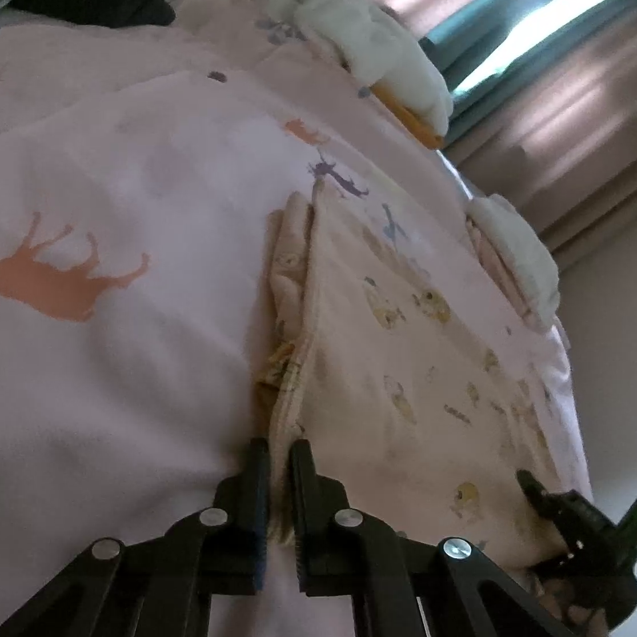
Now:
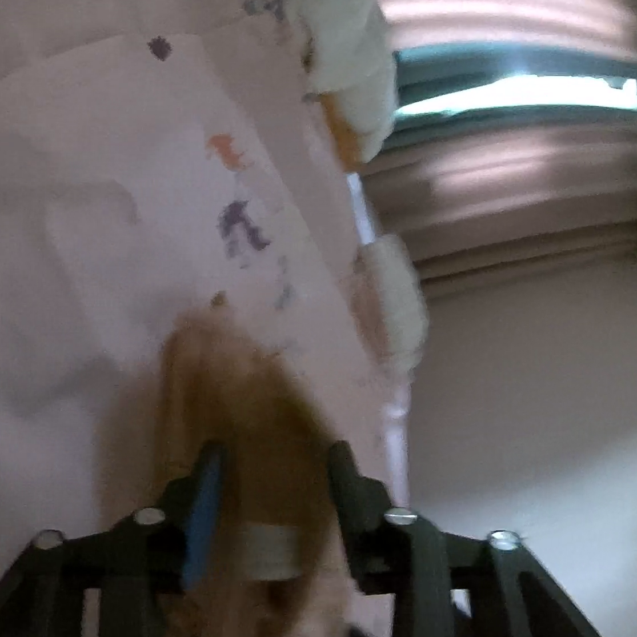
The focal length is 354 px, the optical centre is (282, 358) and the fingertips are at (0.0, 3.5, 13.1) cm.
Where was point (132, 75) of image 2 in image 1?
[206, 91]
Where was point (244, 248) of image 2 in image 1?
[342, 194]
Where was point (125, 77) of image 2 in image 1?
[203, 92]
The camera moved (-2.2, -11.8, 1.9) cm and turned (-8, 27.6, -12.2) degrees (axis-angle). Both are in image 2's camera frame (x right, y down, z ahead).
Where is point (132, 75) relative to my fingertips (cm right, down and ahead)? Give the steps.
Same point in image 1: (206, 91)
Lens distortion: too large to triangulate
Depth: about 13.0 cm
Right of the camera: about -8.1 cm
Down from the camera: about -15.2 cm
Offset = (right, down, depth) - fingertips = (-8.1, -15.2, 13.0) - (0.0, 3.5, 13.1) = (-8.1, -18.7, -0.1) cm
If I closed now, would that point be between the fingertips? no
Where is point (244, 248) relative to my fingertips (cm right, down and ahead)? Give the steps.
Same point in image 1: (342, 194)
Lens distortion: too large to triangulate
Depth: about 23.7 cm
Right of the camera: about -2.7 cm
Down from the camera: about -7.7 cm
Offset = (right, down, depth) - fingertips = (-2.7, -7.7, 23.7) - (0.0, 3.5, 13.1) = (-2.7, -11.2, 10.6) cm
If I closed now, would that point be between the fingertips? no
